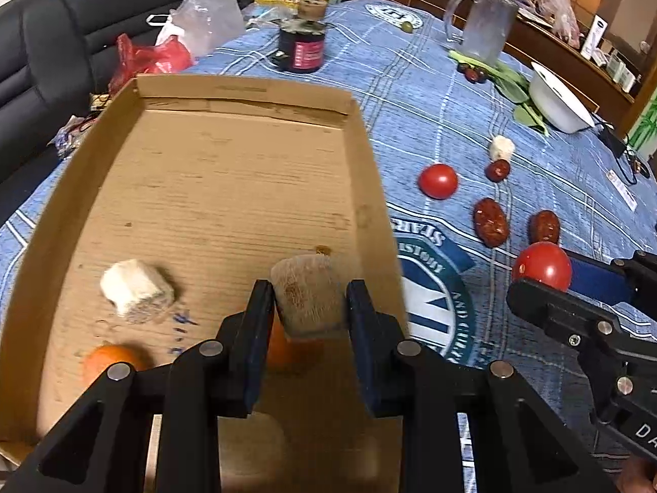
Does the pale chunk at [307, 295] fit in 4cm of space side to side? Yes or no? yes
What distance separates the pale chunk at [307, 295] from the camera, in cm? I'd estimate 10.5cm.
